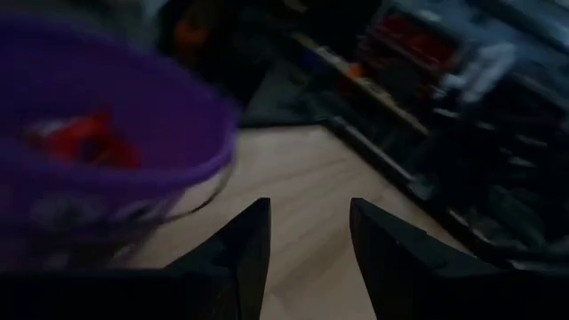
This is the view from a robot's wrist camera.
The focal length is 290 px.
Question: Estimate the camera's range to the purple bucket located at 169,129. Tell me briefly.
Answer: The estimated depth of the purple bucket located at 169,129 from the camera is 0.244m.

